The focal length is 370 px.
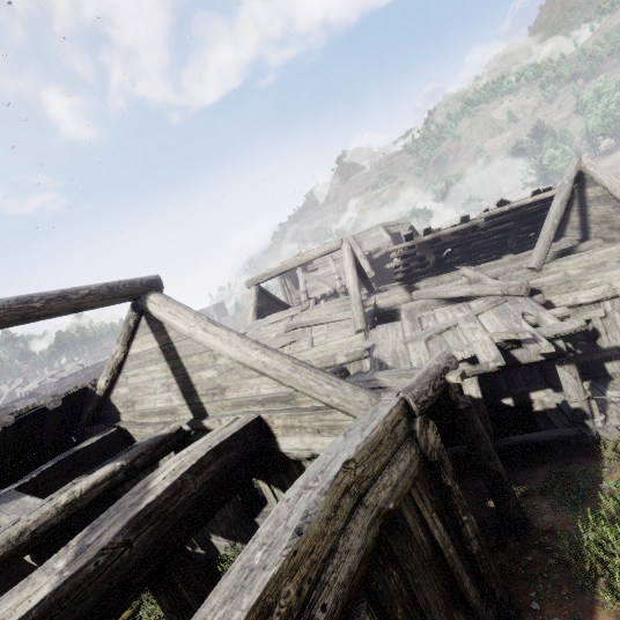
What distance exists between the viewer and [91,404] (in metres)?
8.72

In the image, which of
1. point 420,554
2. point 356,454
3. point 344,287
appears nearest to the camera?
point 356,454

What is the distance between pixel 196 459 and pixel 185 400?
238cm

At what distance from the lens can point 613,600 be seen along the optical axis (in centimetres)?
498

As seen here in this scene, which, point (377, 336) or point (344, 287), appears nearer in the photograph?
point (377, 336)

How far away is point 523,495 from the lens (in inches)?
310

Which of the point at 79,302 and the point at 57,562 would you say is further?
the point at 79,302

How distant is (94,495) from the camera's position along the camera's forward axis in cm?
567

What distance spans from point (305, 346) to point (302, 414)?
7.82 metres

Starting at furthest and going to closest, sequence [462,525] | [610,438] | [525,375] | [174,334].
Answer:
[525,375], [610,438], [174,334], [462,525]

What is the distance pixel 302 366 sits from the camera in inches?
210

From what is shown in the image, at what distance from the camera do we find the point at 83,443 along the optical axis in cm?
777

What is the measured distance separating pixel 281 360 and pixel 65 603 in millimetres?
3320

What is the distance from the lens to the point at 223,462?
5.12 metres

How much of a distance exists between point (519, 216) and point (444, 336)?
9.18 m

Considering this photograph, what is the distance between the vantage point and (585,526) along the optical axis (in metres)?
5.97

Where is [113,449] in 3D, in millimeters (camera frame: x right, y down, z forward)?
(-4186, 2966, 7964)

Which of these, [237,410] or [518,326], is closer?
[237,410]

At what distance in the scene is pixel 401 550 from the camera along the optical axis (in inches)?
152

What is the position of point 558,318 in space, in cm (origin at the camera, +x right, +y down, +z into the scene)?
(635, 22, 959)

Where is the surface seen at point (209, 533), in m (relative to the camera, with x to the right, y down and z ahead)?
(-2.18, 4.86, 8.23)

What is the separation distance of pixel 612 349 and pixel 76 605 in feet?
43.2

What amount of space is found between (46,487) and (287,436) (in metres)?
4.93
